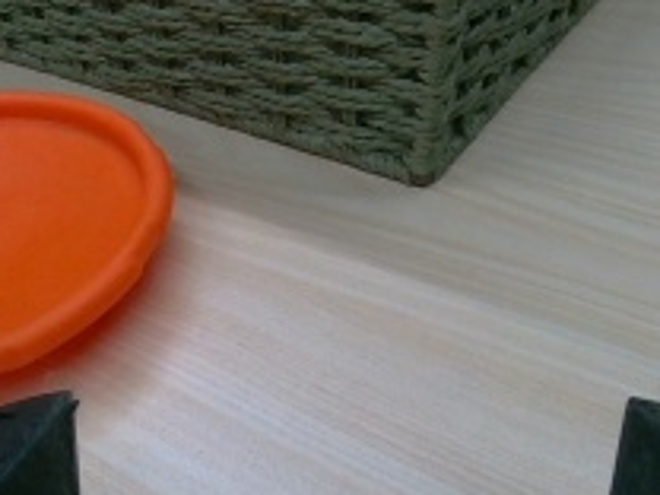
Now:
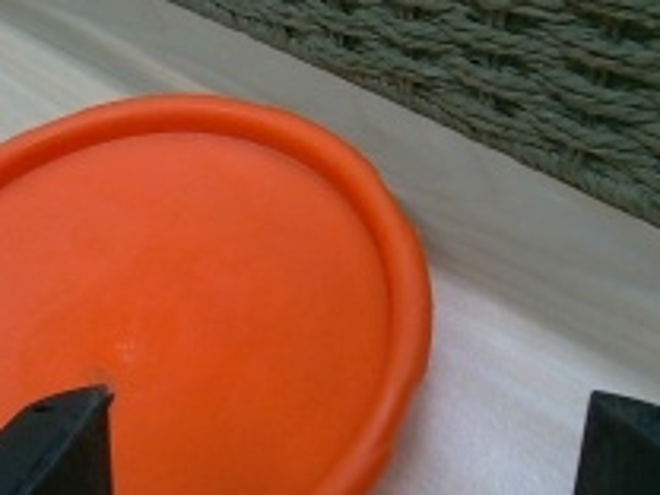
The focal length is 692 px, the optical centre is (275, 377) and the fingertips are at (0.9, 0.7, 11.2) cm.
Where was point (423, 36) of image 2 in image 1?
[171, 49]
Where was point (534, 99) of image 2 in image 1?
[247, 83]
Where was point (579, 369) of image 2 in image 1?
[287, 241]
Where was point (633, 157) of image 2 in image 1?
[312, 111]
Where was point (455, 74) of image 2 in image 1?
[196, 74]
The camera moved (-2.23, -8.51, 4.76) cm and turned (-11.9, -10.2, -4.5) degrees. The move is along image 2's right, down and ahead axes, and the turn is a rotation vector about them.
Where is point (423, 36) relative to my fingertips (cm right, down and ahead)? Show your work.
Same point in image 1: (171, 49)
Lens distortion: small
Without the rotation = (171, 49) rotated by (11.9, 10.2, 4.5) degrees = (325, -149)
Shift in y = -149 - 36 = -185 px
Pixels from centre = -149 - 377 = -526 px
Depth = (focal length * move down - pixels from centre * move ahead) / shift = (692 * (-8.51) - (-526) * 4.76) / (-185) = (-5888.92 - (-2503.76)) / (-185) = -3385.16 / (-185) = 18.3 cm
Right of the camera = (x - centre x) * depth / focal length = (423 - 275) * 18.3 / 692 = 3.9 cm
Down from the camera = (y - centre y) * depth / focal length = (36 - 377) * 18.3 / 692 = -9.0 cm
Offset = (right, down, depth) - fingertips = (3.9, -9.0, 18.3) - (0.9, 0.7, 11.2) = (3.0, -9.7, 7.1) cm
Between the fingers? no
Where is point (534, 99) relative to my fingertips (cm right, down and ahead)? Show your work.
Same point in image 1: (247, 83)
Lens distortion: small
Without the rotation = (247, 83) rotated by (11.9, 10.2, 4.5) degrees = (408, -108)
Shift in y = -108 - 99 = -207 px
Pixels from centre = -108 - 377 = -485 px
Depth = (focal length * move down - pixels from centre * move ahead) / shift = (692 * (-8.51) - (-485) * 4.76) / (-207) = (-5888.92 - (-2308.6)) / (-207) = -3580.32 / (-207) = 17.3 cm
Right of the camera = (x - centre x) * depth / focal length = (534 - 275) * 17.3 / 692 = 6.5 cm
Down from the camera = (y - centre y) * depth / focal length = (99 - 377) * 17.3 / 692 = -7.0 cm
Offset = (right, down, depth) - fingertips = (6.5, -7.0, 17.3) - (0.9, 0.7, 11.2) = (5.6, -7.7, 6.1) cm
Between the fingers? no
